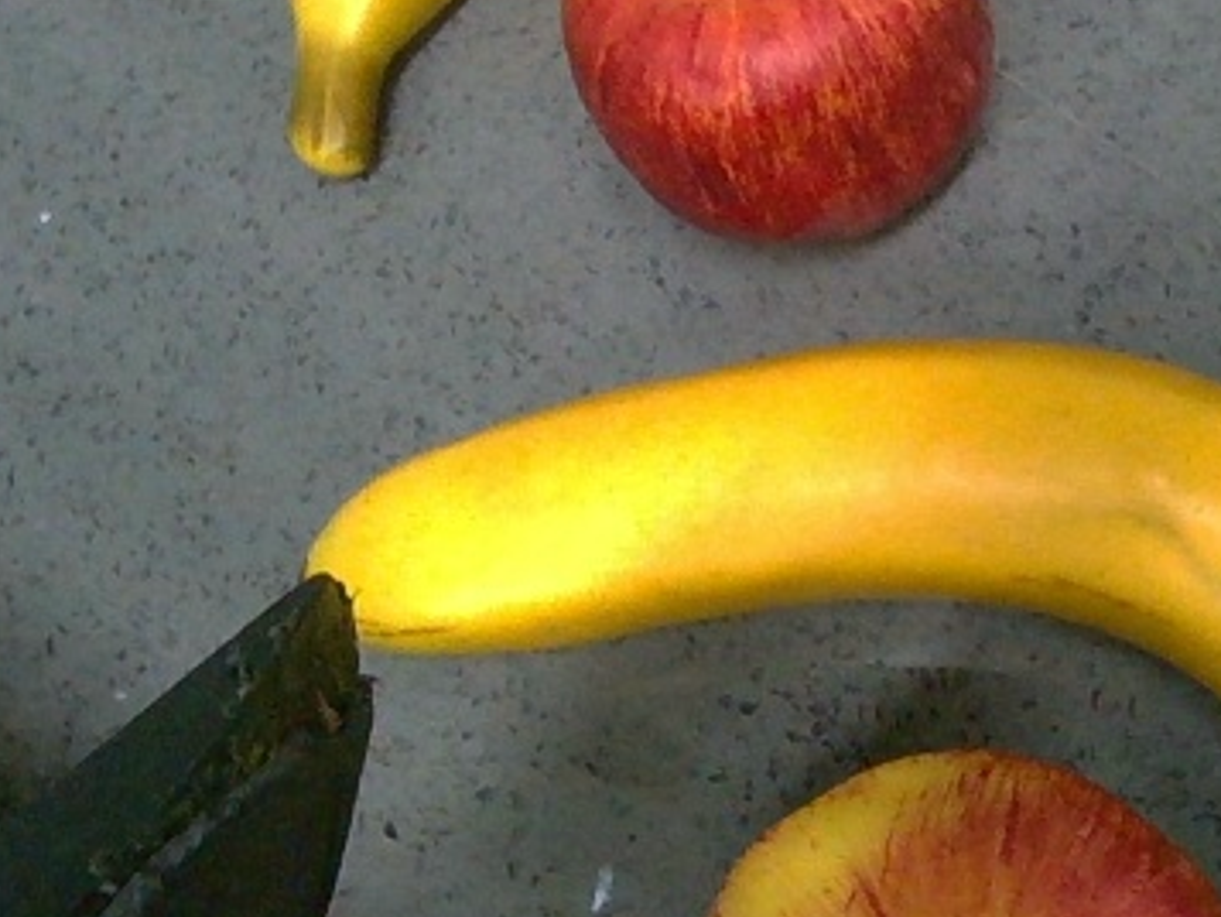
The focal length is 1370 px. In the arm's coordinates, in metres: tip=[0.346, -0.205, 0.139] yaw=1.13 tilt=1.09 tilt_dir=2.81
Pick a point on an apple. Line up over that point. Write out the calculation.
Apple: at (781, 42)
Spot straight below the gripper: (955, 771)
Offset right in the image ≈ -0.020 m
Offset up in the image ≈ 0.102 m
Image right, in the arm's axes = (cos(yaw), sin(yaw)) = (cos(1.13), sin(1.13)) = (0.427, 0.904)
Image up, in the arm's axes = (-sin(yaw), cos(yaw)) = (-0.904, 0.427)
Move = offset right × image right + offset up × image up = -0.020 × (0.427, 0.904) + 0.102 × (-0.904, 0.427) = (-0.101, 0.025) m
Goal = tip + move = (0.346, -0.205) + (-0.101, 0.025) = (0.245, -0.180) m
Distance to move = √((-0.101)² + 0.025²) = 0.104 m
Lined up before the move (within 0.02 m)? 0.104 ≥ 0.02, so no
